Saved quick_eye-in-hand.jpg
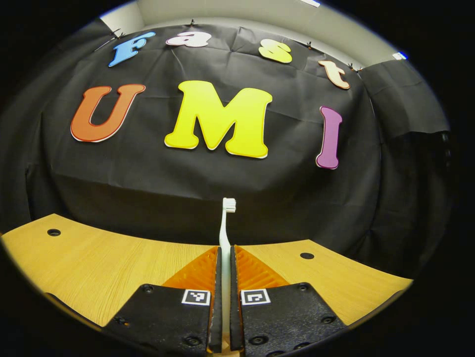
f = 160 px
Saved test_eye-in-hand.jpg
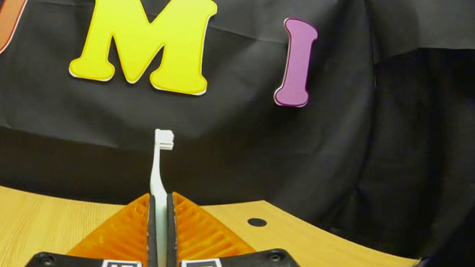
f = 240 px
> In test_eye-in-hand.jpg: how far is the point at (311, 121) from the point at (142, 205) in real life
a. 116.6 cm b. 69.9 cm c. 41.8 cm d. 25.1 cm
b.
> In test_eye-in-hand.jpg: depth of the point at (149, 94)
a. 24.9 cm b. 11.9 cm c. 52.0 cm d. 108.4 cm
c.
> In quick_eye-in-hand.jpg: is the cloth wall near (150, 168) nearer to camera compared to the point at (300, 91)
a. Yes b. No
a.
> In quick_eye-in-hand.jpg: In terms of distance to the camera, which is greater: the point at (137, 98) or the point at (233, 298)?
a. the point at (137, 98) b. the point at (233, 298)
a.
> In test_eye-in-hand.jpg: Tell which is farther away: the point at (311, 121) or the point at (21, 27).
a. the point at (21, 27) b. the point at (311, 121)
b.
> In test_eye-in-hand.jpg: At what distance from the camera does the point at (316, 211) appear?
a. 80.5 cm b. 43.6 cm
a.
